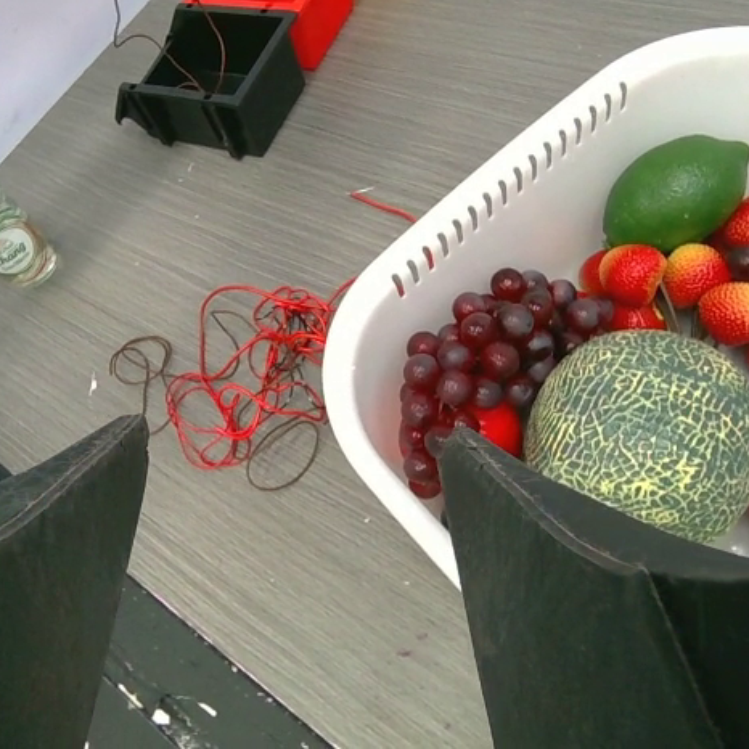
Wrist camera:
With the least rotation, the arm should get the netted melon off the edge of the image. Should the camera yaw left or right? left
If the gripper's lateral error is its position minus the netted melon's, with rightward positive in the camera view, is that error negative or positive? negative
